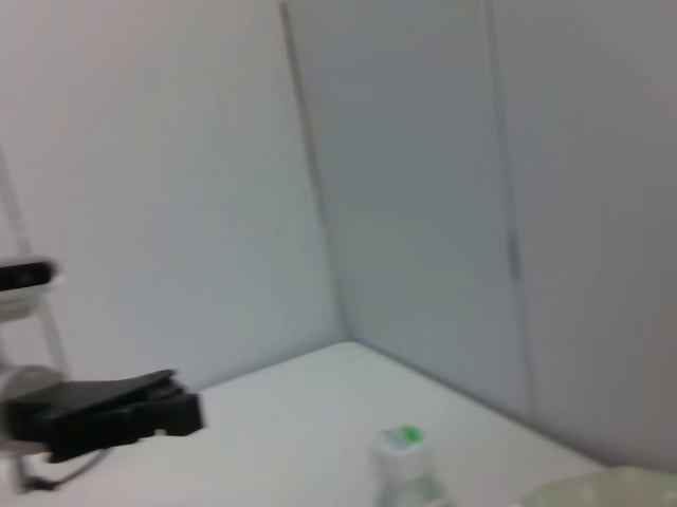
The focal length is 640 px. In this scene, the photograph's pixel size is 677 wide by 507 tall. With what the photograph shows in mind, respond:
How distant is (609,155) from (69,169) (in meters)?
0.607

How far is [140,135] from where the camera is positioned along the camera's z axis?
817 millimetres

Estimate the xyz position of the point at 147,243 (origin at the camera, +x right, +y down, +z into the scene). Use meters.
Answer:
(-0.258, -0.015, 0.840)

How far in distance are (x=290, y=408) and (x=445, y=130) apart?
38.8cm

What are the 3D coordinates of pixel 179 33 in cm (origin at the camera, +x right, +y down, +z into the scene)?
(-21.2, -28.4, 82.6)

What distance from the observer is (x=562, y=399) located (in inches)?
24.98

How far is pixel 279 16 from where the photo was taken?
2.924ft

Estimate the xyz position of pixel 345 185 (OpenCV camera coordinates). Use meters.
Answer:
(0.000, -0.096, 0.877)

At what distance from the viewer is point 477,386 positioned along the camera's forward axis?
0.748m

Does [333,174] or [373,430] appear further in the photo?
[333,174]

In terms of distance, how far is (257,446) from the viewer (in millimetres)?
720

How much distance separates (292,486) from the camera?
63.6 centimetres

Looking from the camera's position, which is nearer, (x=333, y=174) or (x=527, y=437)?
(x=527, y=437)

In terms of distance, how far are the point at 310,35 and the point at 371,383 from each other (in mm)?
465

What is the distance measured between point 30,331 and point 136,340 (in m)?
0.127

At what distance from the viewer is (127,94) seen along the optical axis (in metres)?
0.803

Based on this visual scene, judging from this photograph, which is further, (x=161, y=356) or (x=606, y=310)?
(x=161, y=356)

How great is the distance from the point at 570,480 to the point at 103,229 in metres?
0.608

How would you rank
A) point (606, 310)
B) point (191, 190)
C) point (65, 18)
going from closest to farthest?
point (606, 310)
point (65, 18)
point (191, 190)

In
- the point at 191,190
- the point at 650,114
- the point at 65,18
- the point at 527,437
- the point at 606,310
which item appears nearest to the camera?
the point at 650,114

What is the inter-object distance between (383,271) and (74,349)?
15.97 inches

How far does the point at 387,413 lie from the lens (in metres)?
0.752

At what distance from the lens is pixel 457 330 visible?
0.750 metres
